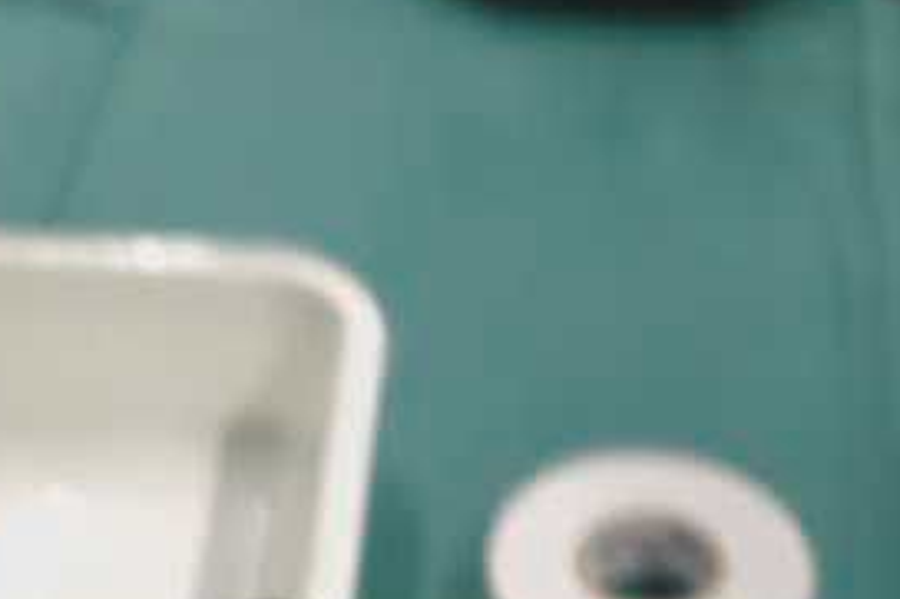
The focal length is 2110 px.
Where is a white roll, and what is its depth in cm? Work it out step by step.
Location: (653, 587)
Edge pixels: (491, 594), (815, 594)
Apparent size = 815 - 491 = 324 px
Physical size ~ 7.5 cm
Depth = focal length * physical size / apparent size = 2110 * 7.5 / 324 = 48.8 cm
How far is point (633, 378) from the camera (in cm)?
57.5
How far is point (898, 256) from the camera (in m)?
0.627
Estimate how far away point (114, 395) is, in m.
0.538
